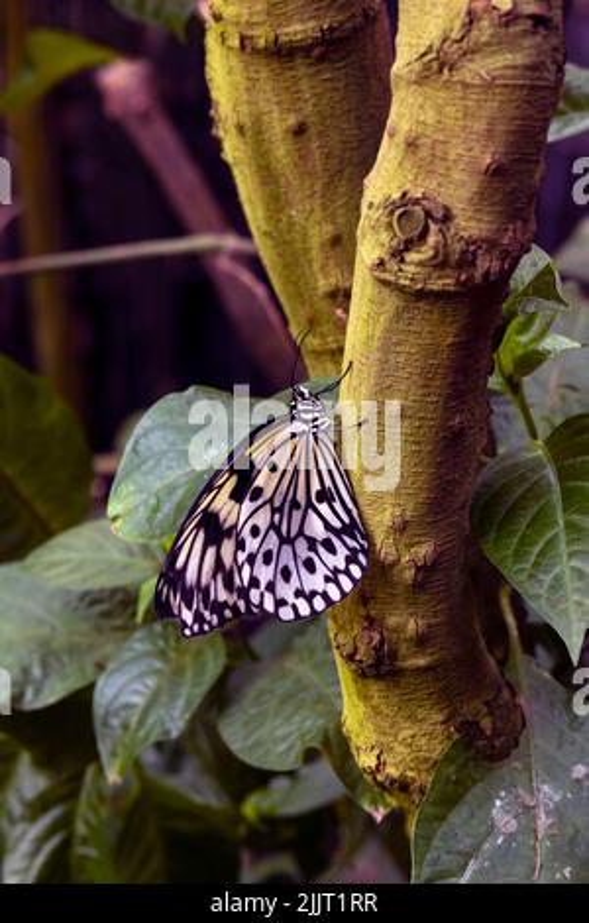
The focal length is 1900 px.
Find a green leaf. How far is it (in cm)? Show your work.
Position in the image: (181, 456)
Edge pixels: (114, 523), (321, 380)
Span in the image = √((321 − 114)² + (523 − 380)²) = 252 px
Real span ≈ 6.8 cm
Distance from the camera = focal length × real span / span in the image = 1900 × 6.8 / 252 = 51.3 cm
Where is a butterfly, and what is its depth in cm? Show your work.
Position in the image: (267, 529)
Edge pixels: (191, 637), (340, 380)
Span in the image = √((340 − 191)² + (637 − 380)²) = 297 px
Real span ≈ 8.0 cm
Distance from the camera = focal length × real span / span in the image = 1900 × 8.0 / 297 = 51.2 cm
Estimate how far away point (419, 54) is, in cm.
42.7
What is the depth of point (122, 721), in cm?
59.6
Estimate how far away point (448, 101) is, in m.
0.424
